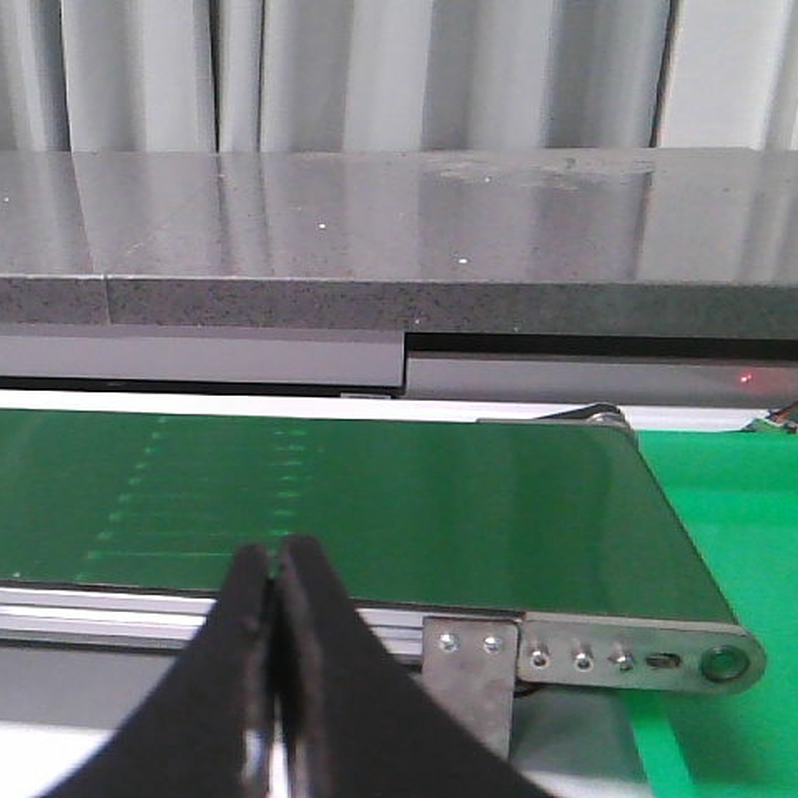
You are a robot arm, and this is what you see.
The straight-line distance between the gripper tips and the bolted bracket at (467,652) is 206 mm.
